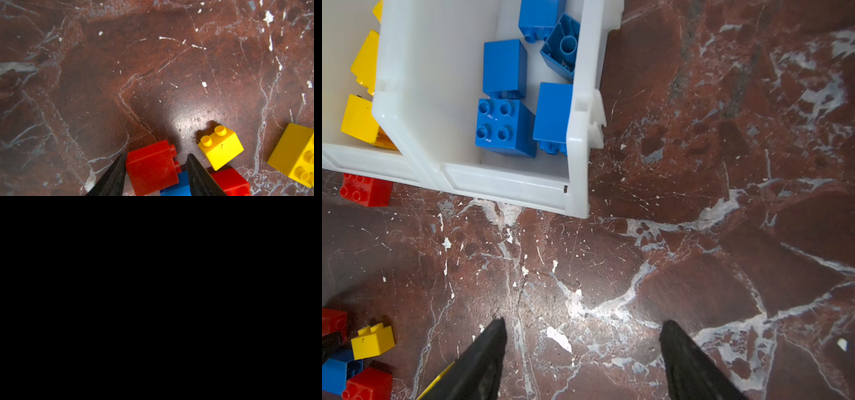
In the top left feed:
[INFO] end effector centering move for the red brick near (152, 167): 0.1 inches left, then 0.0 inches down
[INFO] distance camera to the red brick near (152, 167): 3.5 inches
